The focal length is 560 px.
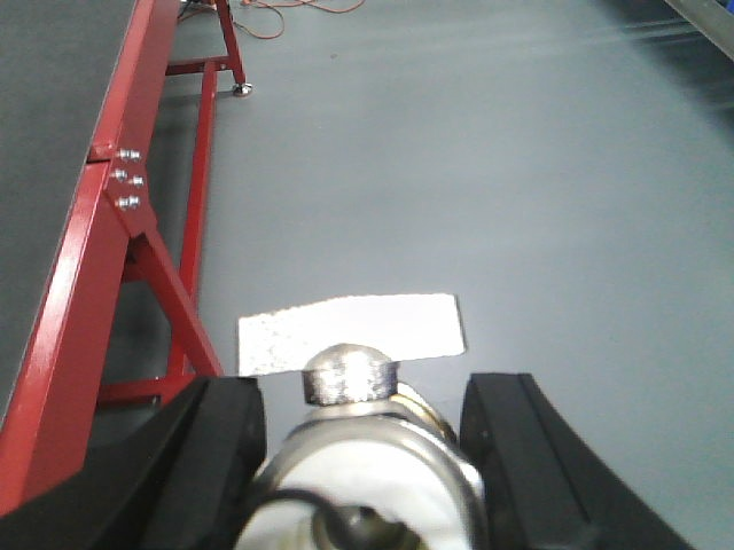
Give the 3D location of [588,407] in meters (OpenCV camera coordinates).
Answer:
(0.513, 0.345, 1.244)

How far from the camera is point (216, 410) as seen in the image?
11.7 centimetres

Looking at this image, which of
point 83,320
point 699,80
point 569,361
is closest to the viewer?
point 83,320

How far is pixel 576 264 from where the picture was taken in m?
1.50

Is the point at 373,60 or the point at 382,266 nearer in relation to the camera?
the point at 382,266

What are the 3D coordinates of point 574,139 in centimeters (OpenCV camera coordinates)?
(70.7, -35.5, 182.6)

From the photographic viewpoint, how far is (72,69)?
2.604ft

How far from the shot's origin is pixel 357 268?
157.0 centimetres

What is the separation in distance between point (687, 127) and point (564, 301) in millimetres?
831

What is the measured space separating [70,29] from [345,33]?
175.8 cm

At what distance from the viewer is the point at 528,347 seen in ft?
4.44

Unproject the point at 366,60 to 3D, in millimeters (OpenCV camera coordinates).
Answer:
(51, -761, 2276)

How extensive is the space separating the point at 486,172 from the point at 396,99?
510 mm

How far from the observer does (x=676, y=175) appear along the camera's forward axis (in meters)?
1.67

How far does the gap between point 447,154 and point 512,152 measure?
0.662 ft

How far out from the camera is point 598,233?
5.125 ft

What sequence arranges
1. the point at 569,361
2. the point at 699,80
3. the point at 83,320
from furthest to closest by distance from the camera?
the point at 699,80, the point at 569,361, the point at 83,320

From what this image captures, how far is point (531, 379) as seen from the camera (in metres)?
0.15

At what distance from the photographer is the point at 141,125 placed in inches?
32.67

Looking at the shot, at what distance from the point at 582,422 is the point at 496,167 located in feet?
2.74

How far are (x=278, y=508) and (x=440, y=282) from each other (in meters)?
1.42

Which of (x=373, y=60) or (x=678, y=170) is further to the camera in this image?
(x=373, y=60)

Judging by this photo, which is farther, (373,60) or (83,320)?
(373,60)
